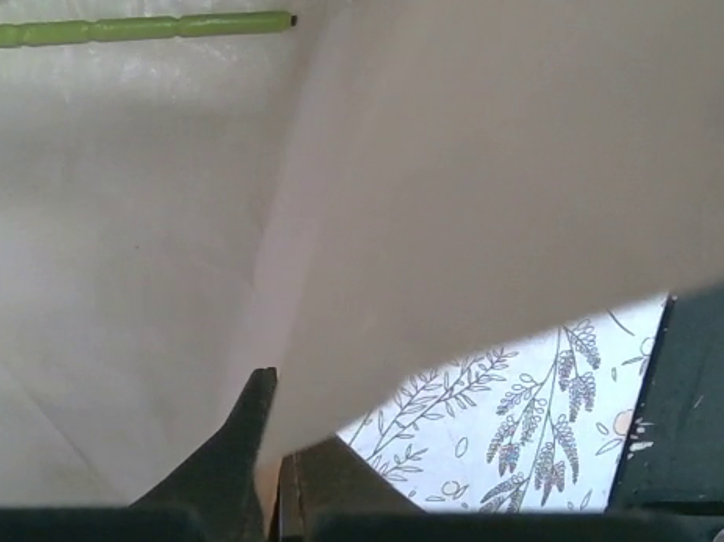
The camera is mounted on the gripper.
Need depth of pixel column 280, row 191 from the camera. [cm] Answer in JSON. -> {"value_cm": 19.6}
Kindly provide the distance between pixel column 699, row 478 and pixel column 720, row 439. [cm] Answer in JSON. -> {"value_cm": 1.7}
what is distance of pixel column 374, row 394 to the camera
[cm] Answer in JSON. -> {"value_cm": 22.4}
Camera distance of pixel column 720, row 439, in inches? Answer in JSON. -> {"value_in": 10.1}
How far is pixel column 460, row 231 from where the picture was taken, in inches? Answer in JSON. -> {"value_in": 8.7}
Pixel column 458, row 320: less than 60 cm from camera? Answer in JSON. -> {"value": true}
